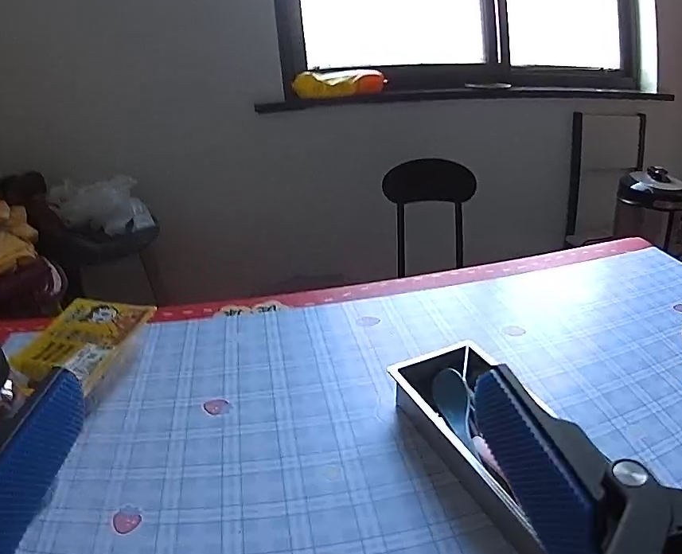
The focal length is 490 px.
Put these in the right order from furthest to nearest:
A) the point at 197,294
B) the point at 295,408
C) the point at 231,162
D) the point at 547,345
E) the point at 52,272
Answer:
the point at 197,294
the point at 231,162
the point at 52,272
the point at 547,345
the point at 295,408

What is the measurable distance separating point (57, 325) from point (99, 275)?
0.737 m

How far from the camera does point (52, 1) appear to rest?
99.5cm

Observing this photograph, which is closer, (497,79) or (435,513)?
(435,513)

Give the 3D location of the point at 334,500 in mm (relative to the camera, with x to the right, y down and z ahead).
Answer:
(-1, 178, 364)

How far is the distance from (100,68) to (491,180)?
1193mm

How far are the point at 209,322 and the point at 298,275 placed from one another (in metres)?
0.819

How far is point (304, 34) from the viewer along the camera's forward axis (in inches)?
50.48

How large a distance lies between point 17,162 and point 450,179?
1188 mm

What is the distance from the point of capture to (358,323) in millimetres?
608

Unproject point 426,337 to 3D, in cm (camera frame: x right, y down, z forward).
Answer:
(10.2, 7.1, 57.3)

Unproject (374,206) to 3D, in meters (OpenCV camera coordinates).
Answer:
(0.098, -0.202, 1.409)

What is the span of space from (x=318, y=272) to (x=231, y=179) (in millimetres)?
375

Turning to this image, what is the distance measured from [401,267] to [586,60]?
1.121 meters

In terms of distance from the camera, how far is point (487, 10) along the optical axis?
138.1 centimetres

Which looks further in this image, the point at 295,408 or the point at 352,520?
the point at 295,408

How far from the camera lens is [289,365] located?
53.3 centimetres

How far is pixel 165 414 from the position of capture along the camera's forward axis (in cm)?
45.8

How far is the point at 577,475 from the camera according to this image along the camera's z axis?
0.075m

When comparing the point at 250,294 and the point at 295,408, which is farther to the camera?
the point at 250,294

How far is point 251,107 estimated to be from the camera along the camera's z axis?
1239mm

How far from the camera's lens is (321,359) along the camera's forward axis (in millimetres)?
545

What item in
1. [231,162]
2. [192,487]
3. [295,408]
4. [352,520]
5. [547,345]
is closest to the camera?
[352,520]
